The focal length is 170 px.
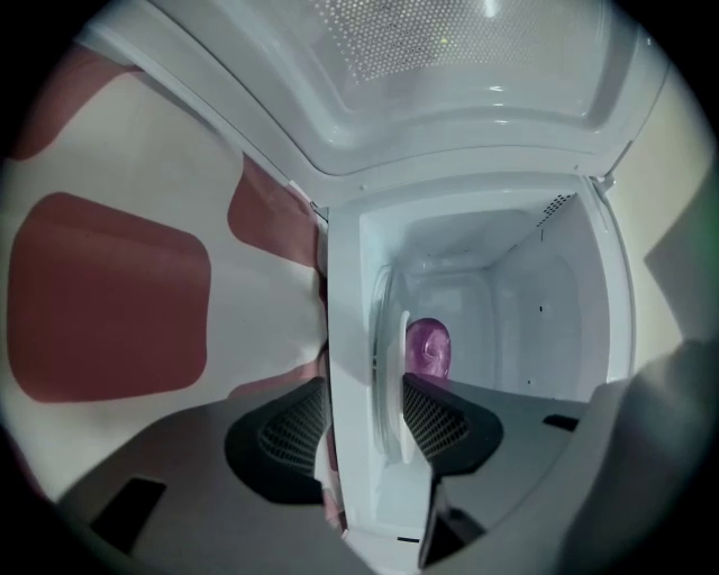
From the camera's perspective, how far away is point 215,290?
0.064 m

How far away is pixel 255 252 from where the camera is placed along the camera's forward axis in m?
0.086

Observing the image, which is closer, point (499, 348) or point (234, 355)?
point (234, 355)

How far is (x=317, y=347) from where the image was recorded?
0.129m

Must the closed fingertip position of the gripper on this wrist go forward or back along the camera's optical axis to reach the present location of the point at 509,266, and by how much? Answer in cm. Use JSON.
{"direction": "forward", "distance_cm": 10.3}

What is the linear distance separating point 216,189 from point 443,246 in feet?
0.866

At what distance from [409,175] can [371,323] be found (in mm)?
104

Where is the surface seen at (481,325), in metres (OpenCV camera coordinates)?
(0.231, 0.066, 0.284)

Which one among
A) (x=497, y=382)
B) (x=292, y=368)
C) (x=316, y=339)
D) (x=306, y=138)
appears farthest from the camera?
(x=497, y=382)

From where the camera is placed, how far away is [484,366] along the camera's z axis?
10.57 inches

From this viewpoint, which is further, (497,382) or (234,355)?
(497,382)

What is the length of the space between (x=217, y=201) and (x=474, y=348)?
396 mm

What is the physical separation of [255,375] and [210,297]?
1.86 inches

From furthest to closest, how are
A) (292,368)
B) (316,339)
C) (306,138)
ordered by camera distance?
(316,339) > (292,368) > (306,138)

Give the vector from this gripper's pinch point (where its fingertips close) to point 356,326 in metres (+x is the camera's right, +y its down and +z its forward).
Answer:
(-0.011, -0.029, 0.006)

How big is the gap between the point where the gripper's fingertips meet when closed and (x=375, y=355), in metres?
0.014

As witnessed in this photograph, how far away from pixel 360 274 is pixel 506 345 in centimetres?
29.9

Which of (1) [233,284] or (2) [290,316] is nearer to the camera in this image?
(1) [233,284]

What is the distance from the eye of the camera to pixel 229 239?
0.071 meters

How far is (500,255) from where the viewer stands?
0.226m

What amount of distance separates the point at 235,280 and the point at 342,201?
87 mm

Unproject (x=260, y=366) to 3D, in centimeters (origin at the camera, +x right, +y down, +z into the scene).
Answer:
(-5.6, 4.2, 8.1)

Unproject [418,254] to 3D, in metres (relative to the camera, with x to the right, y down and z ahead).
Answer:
(0.093, -0.060, 0.265)

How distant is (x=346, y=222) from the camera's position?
124 mm

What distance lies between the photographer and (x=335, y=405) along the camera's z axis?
0.361ft

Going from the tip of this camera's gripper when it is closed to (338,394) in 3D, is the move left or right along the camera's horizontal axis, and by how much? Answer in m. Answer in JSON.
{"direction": "left", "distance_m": 0.025}

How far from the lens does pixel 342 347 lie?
0.116 m
